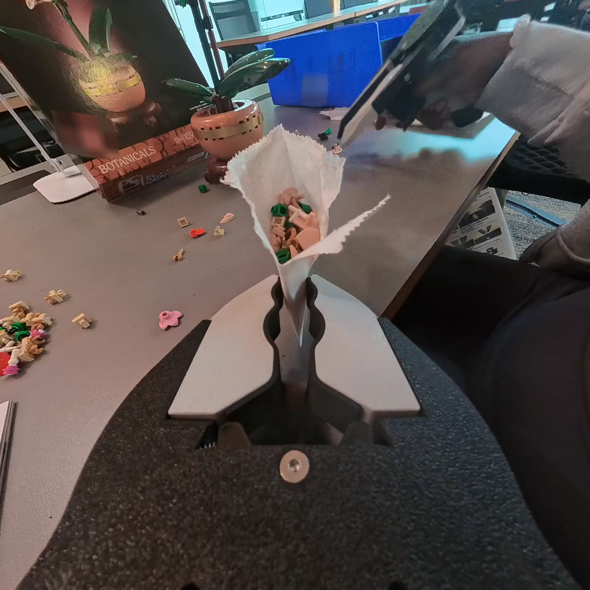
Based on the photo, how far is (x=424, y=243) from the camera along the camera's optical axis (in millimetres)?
190

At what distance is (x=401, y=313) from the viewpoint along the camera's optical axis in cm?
30.6

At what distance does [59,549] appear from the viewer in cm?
4.3

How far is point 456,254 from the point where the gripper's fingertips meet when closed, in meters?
0.302

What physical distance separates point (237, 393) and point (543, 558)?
0.215 ft

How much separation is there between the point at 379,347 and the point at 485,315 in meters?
0.261

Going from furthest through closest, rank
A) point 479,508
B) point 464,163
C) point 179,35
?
point 179,35 > point 464,163 > point 479,508

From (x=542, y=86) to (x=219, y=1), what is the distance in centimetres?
355.5

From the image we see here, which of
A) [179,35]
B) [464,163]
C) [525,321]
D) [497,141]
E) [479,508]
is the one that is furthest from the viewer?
[179,35]

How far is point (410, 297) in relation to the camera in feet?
1.039

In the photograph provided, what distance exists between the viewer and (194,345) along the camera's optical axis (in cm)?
8.4

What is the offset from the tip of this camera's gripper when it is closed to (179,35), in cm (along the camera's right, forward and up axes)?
(-14.5, 16.7, 31.8)

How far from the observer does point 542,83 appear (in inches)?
8.73

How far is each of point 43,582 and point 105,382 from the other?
0.429 feet

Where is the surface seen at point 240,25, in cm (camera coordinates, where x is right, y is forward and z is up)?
(-55.0, 251.1, 272.9)

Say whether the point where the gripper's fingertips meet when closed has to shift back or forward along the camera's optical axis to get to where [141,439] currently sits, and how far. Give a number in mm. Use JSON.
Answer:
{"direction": "back", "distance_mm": 86}

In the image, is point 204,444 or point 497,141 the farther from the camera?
point 497,141

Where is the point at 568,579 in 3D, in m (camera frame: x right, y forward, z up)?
(0.044, 0.040, -0.045)

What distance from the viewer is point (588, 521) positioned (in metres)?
0.136

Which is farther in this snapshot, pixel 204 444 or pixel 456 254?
pixel 456 254

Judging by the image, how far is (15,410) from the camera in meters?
0.144

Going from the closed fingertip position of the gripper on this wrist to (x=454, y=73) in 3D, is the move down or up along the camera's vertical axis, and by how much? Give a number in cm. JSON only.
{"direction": "up", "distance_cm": 21.6}

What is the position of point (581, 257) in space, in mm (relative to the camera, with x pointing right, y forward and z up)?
(284, 246, 38)

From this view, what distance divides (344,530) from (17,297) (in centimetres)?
30.9

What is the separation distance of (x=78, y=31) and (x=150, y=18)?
83mm

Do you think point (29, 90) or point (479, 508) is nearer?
point (479, 508)

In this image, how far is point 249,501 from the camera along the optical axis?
4.5 cm
